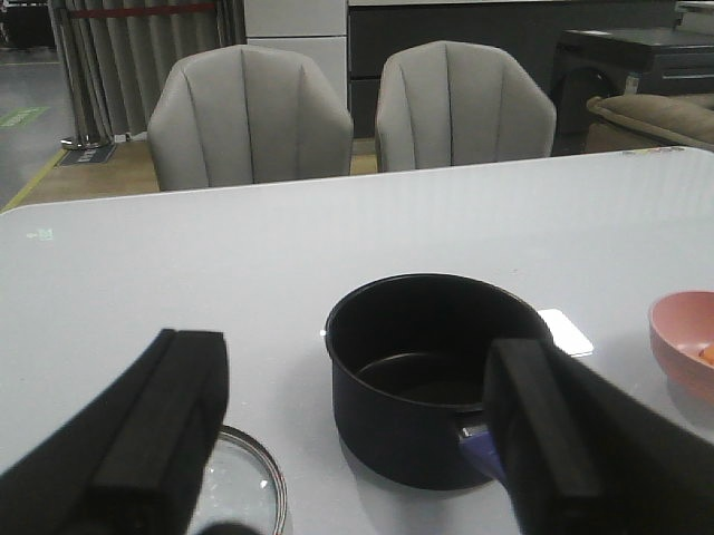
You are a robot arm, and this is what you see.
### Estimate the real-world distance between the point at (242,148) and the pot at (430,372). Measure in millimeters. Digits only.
1043

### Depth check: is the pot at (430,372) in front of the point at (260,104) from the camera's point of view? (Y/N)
Y.

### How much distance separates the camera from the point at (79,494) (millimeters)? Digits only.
66

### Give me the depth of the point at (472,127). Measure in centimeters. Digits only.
146.9

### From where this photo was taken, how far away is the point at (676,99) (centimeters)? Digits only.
181.0

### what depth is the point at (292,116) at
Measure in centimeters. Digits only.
138.0

